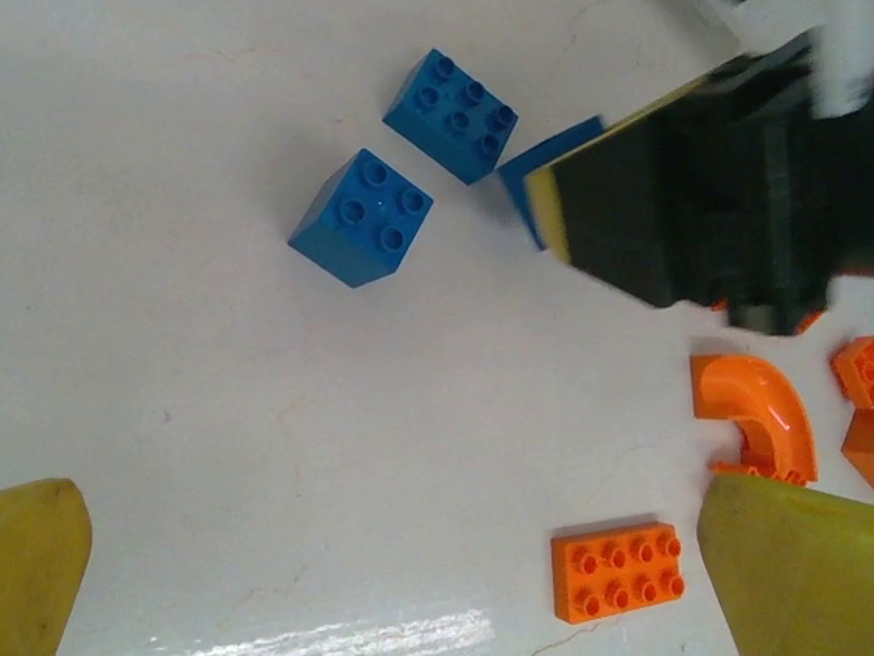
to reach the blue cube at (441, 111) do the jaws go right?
yes
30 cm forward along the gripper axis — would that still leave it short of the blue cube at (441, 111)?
no
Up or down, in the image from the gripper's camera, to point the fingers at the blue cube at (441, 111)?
up
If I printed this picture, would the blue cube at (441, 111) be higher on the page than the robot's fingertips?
yes
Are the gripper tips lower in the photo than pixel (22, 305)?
yes
